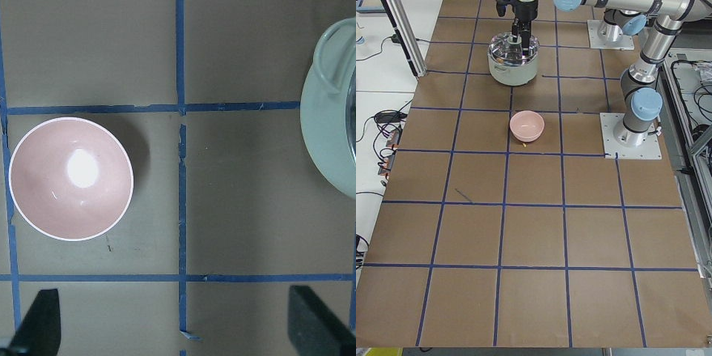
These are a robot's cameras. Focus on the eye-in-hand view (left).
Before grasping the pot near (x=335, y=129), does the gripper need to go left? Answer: No.
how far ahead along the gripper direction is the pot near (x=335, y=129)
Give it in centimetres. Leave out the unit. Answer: 22.7
